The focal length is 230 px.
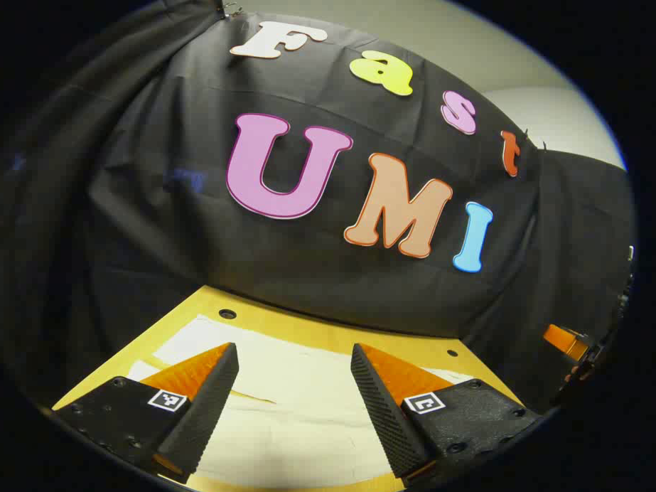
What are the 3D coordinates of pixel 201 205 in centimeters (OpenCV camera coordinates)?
(-32.8, -12.5, 52.2)

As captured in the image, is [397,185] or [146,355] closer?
[146,355]

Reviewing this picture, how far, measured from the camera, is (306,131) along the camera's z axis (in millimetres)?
496

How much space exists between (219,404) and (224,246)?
0.543 meters

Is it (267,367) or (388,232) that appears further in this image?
(388,232)

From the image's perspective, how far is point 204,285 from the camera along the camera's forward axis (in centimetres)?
62.3

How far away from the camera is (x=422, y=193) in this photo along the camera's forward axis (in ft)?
1.920

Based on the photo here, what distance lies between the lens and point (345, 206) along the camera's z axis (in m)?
0.565

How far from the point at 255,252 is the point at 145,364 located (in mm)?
417

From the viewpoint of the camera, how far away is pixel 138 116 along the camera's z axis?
14.82 inches

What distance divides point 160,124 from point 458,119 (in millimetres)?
891

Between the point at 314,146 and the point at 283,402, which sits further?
the point at 314,146

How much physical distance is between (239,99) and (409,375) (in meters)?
0.674

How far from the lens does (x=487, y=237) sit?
0.635 m

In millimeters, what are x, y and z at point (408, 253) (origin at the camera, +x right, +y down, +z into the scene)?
(234, 24, 630)

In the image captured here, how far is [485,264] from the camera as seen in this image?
646mm

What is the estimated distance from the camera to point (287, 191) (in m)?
0.537
